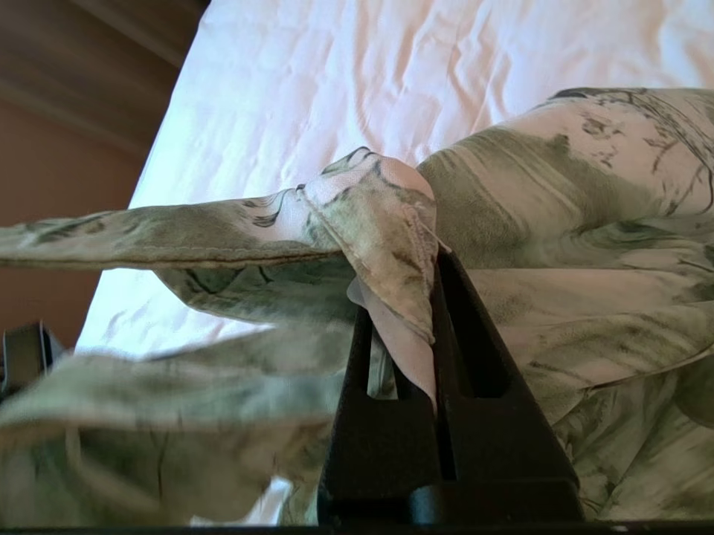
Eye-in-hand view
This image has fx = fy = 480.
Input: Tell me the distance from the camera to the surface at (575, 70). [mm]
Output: 452
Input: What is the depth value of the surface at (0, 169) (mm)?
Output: 1284
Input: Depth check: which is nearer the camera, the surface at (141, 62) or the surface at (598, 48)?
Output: surface at (598, 48)
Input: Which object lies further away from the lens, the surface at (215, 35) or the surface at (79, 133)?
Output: surface at (79, 133)
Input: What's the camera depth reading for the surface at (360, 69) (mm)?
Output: 605
